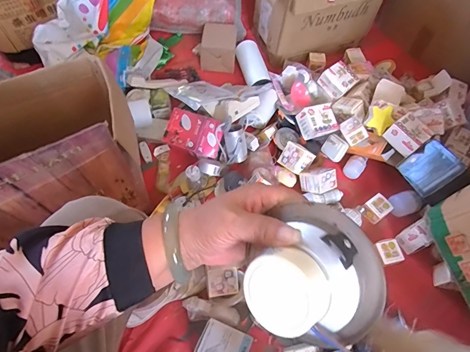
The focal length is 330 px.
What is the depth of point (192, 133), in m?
0.902
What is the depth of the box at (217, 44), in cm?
109.1
